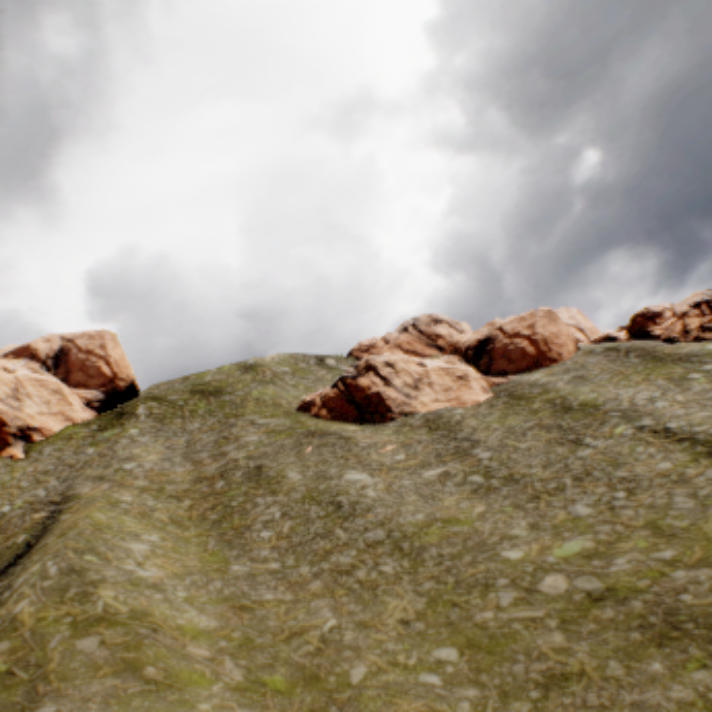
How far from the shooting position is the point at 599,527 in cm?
2985

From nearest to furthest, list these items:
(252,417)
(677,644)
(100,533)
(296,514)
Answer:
1. (677,644)
2. (100,533)
3. (296,514)
4. (252,417)

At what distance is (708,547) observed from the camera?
83.7ft

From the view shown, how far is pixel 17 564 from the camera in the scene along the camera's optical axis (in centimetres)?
3634

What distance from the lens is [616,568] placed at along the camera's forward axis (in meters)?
26.2

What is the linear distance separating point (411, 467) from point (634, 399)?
49.3 feet

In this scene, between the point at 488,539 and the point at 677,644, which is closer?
the point at 677,644

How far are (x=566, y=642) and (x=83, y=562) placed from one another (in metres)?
23.0

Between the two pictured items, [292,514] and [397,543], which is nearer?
[397,543]

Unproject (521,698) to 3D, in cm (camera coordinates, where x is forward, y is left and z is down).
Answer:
(2093, -556, 1158)

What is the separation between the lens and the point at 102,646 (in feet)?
82.6

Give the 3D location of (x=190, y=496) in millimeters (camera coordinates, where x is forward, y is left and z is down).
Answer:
(46420, 11817, 10294)

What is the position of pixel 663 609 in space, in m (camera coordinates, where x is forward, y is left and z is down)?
(22.99, -11.17, 9.31)

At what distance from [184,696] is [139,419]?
4587 centimetres

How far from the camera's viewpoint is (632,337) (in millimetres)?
61013

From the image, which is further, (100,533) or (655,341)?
(655,341)

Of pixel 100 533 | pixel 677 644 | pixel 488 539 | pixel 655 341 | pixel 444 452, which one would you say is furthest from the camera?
pixel 655 341

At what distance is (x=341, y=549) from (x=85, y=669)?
1391cm

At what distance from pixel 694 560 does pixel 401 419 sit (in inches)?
1226

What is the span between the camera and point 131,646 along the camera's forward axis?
25202mm

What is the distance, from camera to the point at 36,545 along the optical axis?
38529 millimetres

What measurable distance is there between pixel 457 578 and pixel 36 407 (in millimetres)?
53419

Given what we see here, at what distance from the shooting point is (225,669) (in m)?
24.5
